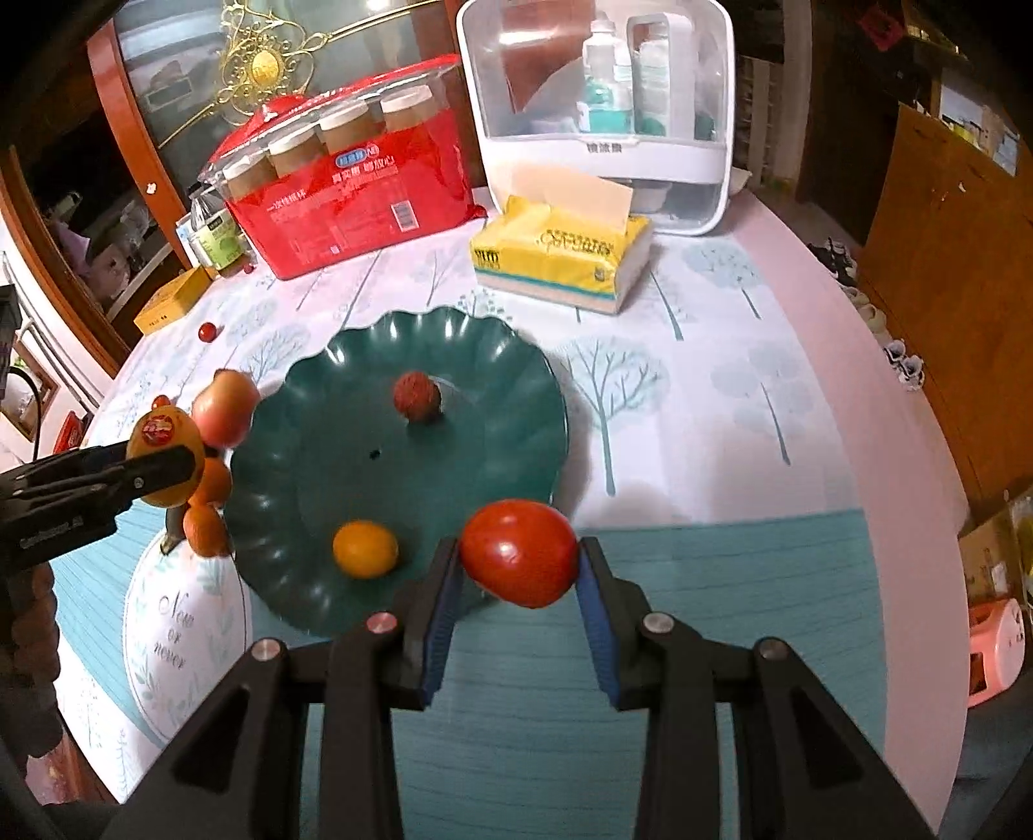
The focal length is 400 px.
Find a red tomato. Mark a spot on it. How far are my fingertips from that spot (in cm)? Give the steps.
Where the fingertips would meet: at (522, 553), depth ≈ 12.9 cm
Red tomato: at (518, 553), depth ≈ 10.4 cm
Ahead = object depth - fingertip depth = 10.4 - 12.9 = -2.5 cm
Right of the fingertips ≈ -0.1 cm
Down from the fingertips ≈ -0.7 cm
Total distance = √(ahead² + right² + down²) = √((-2.5)² + (-0.1)² + (-0.7)²) = 2.6 cm
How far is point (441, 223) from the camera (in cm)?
41.3
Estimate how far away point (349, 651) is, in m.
0.064
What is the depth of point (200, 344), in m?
0.408
